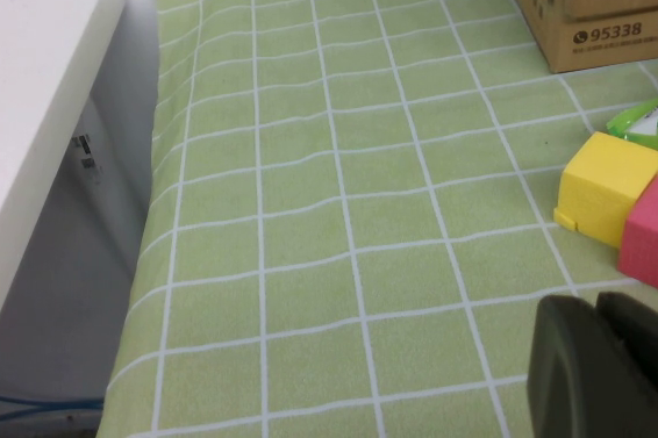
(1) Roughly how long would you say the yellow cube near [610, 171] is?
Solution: Approximately 2.0 inches.
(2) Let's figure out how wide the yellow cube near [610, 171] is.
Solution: Approximately 1.4 inches.
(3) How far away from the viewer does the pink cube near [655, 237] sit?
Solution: Approximately 12.2 inches.
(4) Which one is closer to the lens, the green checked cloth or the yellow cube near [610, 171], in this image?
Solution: The yellow cube.
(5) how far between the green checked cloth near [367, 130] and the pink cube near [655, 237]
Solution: Approximately 7.4 inches.
